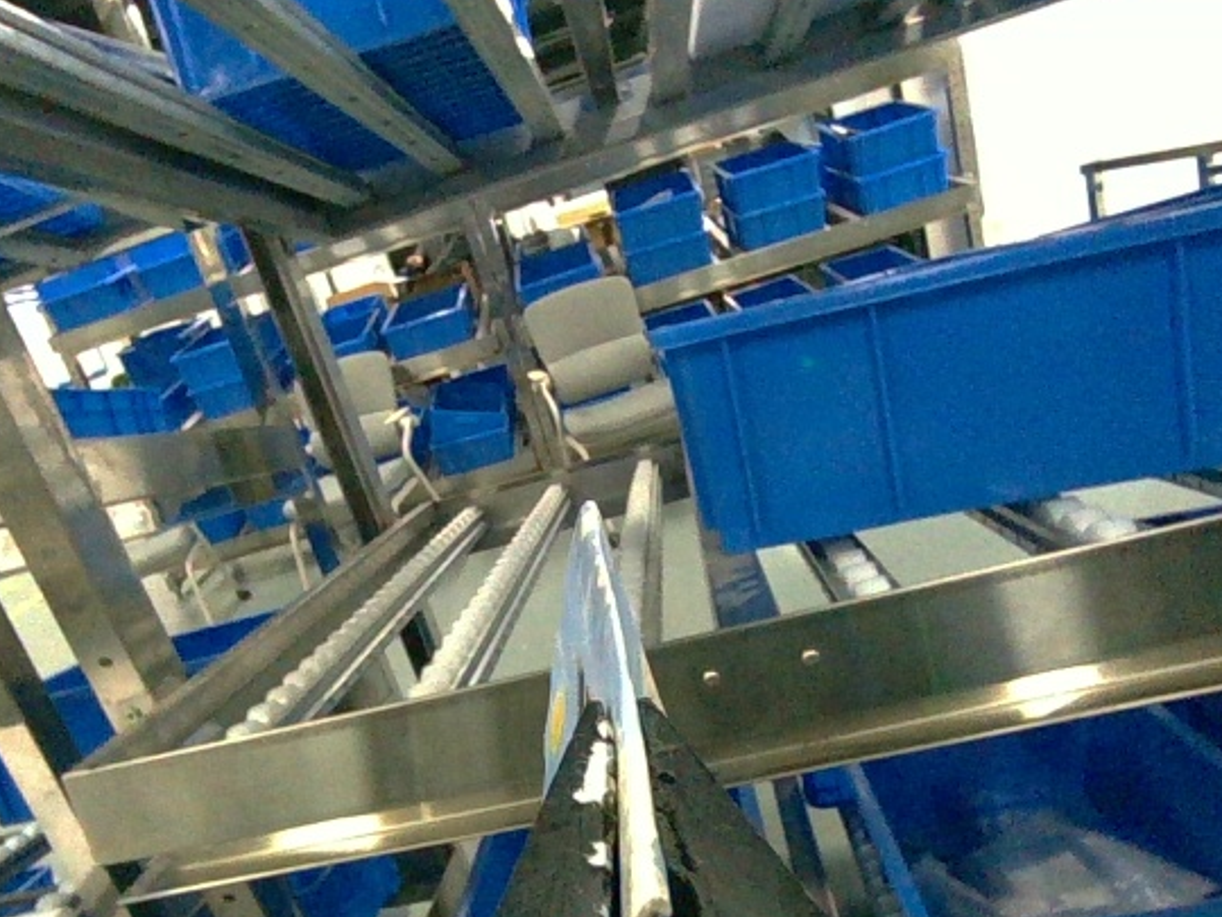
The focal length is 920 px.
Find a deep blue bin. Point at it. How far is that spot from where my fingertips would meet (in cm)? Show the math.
Where the fingertips would meet: pixel (614, 734), depth ≈ 10.0 cm
Deep blue bin: pixel (928, 340), depth ≈ 61.3 cm
Ahead = object depth − fingertip depth = 61.3 − 10.0 = 51.3 cm
Right of the fingertips ≈ 25.6 cm
Down from the fingertips ≈ -14.9 cm
Distance = √(ahead² + right² + down²) = √(51.3² + 25.6² + (-14.9)²) = 59.2 cm
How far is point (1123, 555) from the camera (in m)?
0.497
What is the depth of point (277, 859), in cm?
63.0
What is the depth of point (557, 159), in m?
1.208
